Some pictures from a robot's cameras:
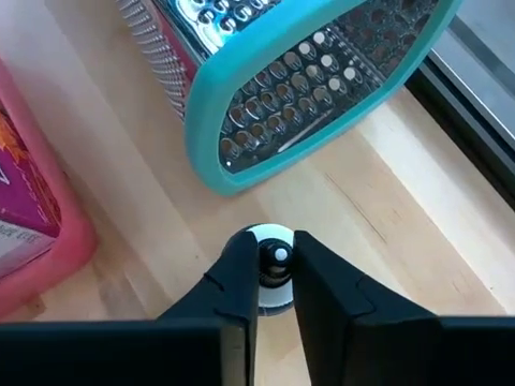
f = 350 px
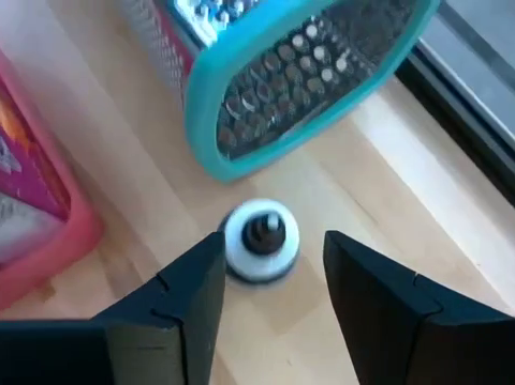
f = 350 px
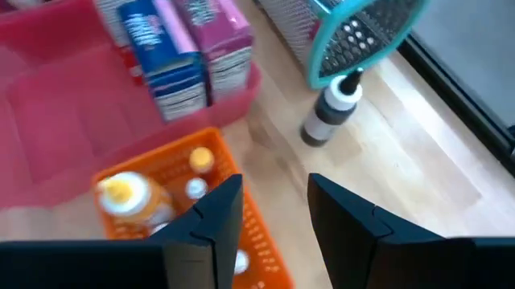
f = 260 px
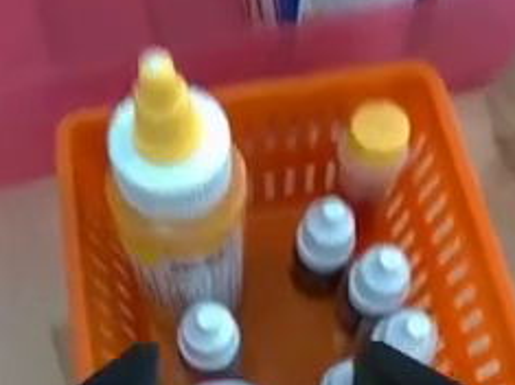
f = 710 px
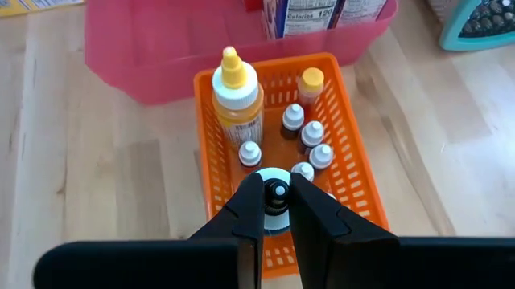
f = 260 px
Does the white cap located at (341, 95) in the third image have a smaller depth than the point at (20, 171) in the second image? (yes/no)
No.
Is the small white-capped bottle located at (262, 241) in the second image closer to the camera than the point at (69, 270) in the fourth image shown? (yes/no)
Yes.
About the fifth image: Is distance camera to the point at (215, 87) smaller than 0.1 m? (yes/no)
No.
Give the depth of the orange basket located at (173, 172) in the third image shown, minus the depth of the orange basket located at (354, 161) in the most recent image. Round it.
0.07 m.
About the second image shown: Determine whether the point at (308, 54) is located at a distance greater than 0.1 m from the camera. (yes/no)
Yes.
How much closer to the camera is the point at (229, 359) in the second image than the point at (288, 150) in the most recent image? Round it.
0.04 m.
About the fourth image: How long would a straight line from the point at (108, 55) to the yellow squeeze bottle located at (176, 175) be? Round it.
0.15 m.
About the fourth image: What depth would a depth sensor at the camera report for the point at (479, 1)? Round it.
0.23 m.
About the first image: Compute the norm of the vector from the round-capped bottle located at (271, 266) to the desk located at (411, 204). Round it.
0.16 m.
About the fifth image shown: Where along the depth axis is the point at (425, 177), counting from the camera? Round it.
0.23 m.
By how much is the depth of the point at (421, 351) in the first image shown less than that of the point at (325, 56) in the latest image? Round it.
0.16 m.
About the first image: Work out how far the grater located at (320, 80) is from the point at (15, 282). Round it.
0.21 m.
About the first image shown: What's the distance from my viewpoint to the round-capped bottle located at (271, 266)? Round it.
0.10 m.
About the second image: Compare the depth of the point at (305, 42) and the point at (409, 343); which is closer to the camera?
The point at (409, 343).
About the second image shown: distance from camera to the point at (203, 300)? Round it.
0.07 m.
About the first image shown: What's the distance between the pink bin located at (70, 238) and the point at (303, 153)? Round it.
0.14 m.
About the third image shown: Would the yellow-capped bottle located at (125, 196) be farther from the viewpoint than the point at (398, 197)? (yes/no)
No.
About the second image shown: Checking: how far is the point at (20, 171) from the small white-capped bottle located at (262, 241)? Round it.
0.10 m.
